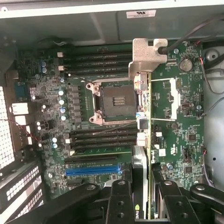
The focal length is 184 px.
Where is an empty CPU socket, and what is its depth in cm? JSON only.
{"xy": [116, 100], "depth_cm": 30.4}
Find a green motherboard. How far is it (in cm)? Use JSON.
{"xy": [178, 126], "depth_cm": 31.5}
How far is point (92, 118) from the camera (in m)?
0.307
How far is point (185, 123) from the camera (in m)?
0.315
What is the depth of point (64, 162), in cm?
31.5
